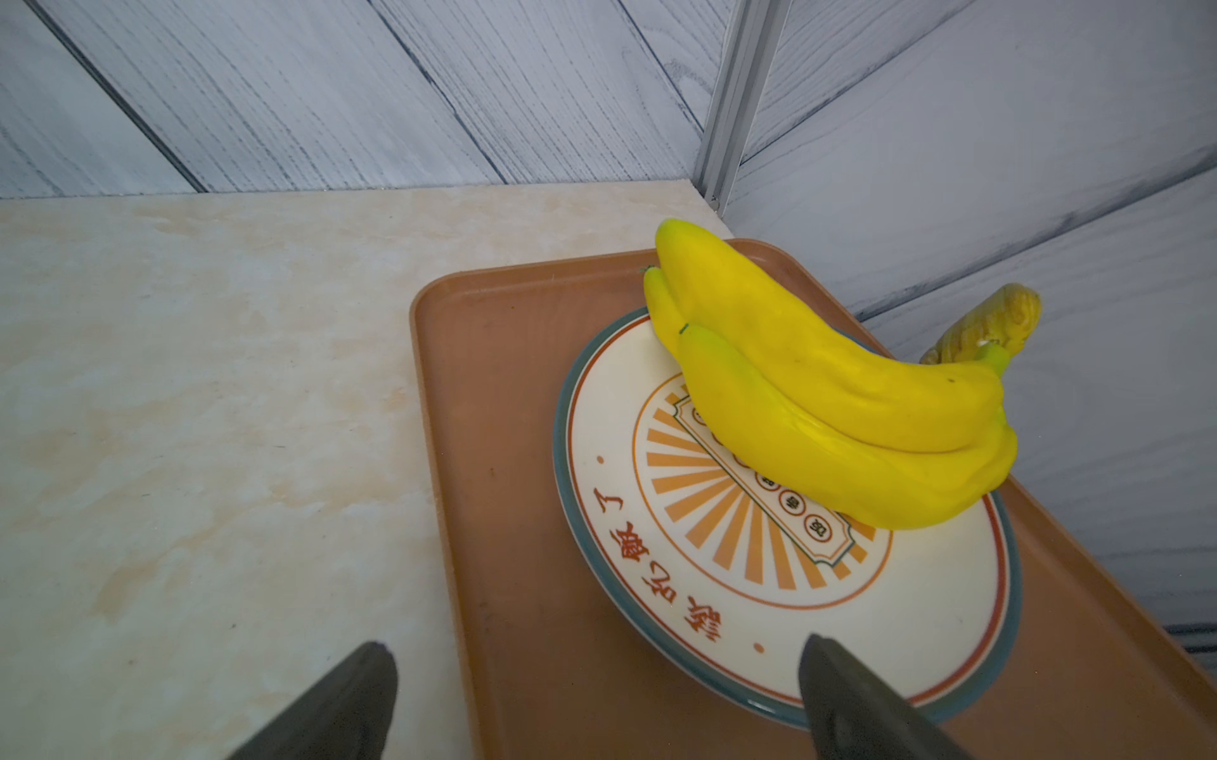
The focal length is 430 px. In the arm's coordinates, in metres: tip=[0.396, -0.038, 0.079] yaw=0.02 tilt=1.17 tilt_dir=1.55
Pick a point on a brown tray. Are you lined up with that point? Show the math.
Brown tray: pixel (572, 690)
Going straight down, the gripper lands at: (584, 687)
Offset right in the image ≈ -0.004 m
Offset up in the image ≈ -0.001 m
Image right, in the arm's axes = (cos(yaw), sin(yaw)) = (cos(0.02), sin(0.02)) = (1.000, 0.020)
Image up, in the arm's axes = (-sin(yaw), cos(yaw)) = (-0.020, 1.000)
Move = offset right × image right + offset up × image up = -0.004 × (1.000, 0.020) + (-0.001) × (-0.020, 1.000) = (-0.004, -0.001) m
Goal = tip + move = (0.396, -0.038) + (-0.004, -0.001) = (0.392, -0.039) m
Distance to move = √((-0.004)² + (-0.001)²) = 0.004 m
Lined up (within 0.02 m)? 0.004 < 0.02, so yes
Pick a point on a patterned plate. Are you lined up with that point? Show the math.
Patterned plate: pixel (729, 565)
Going straight down, the gripper lands at: (584, 687)
Offset right in the image ≈ 0.054 m
Offset up in the image ≈ 0.037 m
Image right, in the arm's axes = (cos(yaw), sin(yaw)) = (cos(0.02), sin(0.02)) = (1.000, 0.020)
Image up, in the arm's axes = (-sin(yaw), cos(yaw)) = (-0.020, 1.000)
Move = offset right × image right + offset up × image up = 0.054 × (1.000, 0.020) + 0.037 × (-0.020, 1.000) = (0.053, 0.038) m
Goal = tip + move = (0.396, -0.038) + (0.053, 0.038) = (0.449, 0.000) m
Distance to move = √(0.053² + 0.038²) = 0.065 m
Lined up (within 0.02 m)? 0.065 ≥ 0.02, so no
